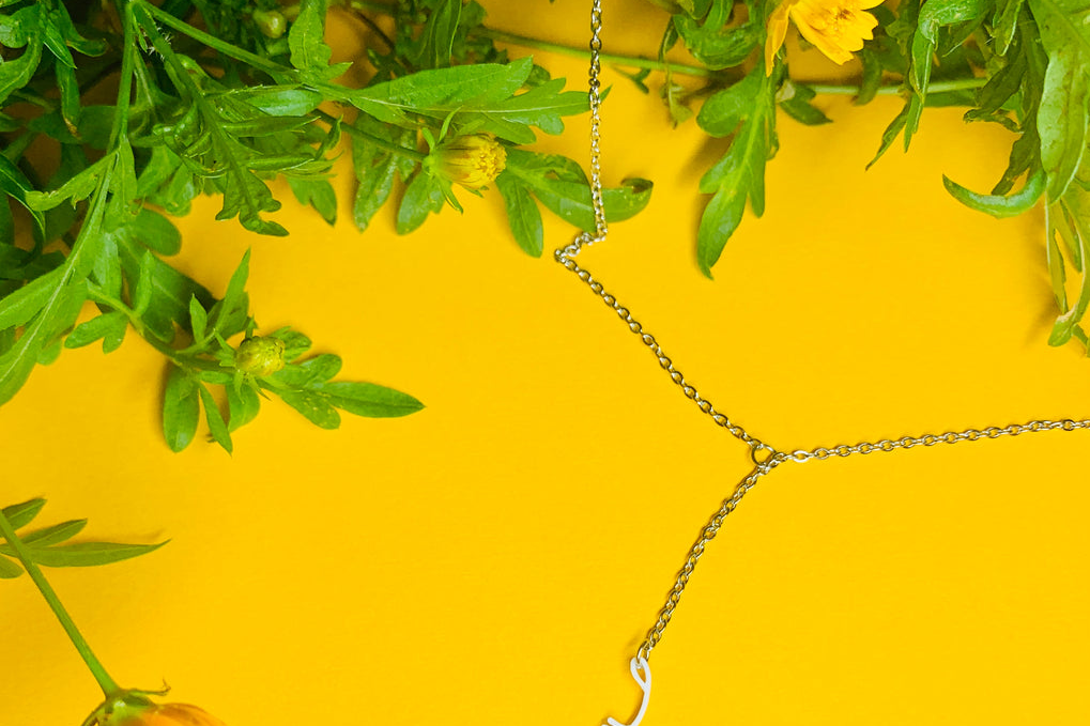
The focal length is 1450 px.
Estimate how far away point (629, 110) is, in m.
0.32
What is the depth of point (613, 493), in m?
0.31
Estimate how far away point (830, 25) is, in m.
0.25
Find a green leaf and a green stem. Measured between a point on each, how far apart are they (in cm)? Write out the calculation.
Green leaf: at (738, 167), depth ≈ 30.1 cm
Green stem: at (694, 70), depth ≈ 30.5 cm
Offset in the image plane ≈ 2.3 cm
Depth offset = 30.5 − 30.1 = 0.4 cm
Total distance = √(offset in the image plane² + depth offset²) = √(2.3² + 0.4²) = 2.3 cm
